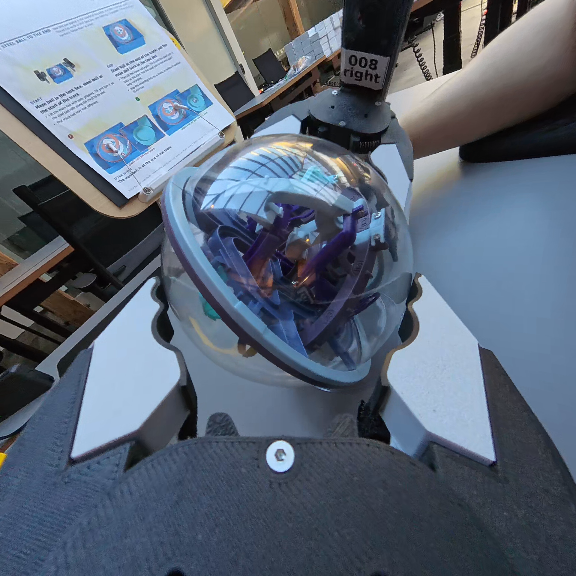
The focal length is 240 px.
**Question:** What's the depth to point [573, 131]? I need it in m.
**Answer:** 0.245 m from the camera.

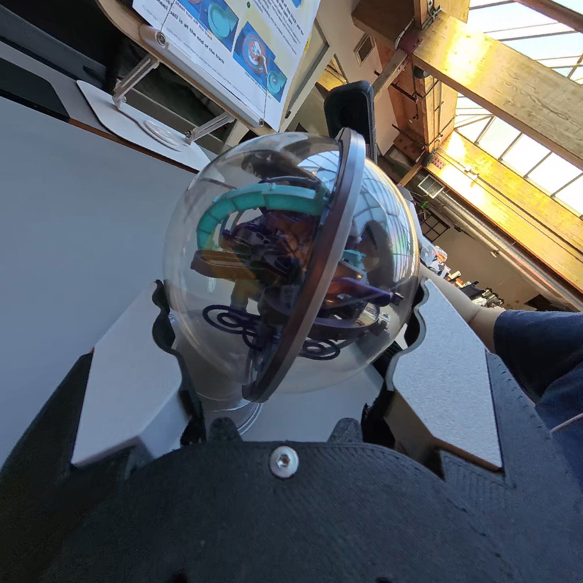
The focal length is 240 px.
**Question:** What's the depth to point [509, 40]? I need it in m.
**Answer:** 4.321 m from the camera.

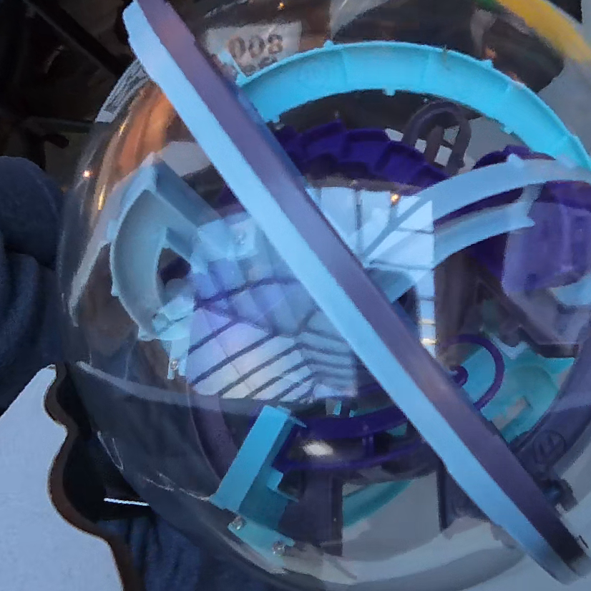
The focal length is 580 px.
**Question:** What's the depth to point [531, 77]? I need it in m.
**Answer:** 0.111 m from the camera.

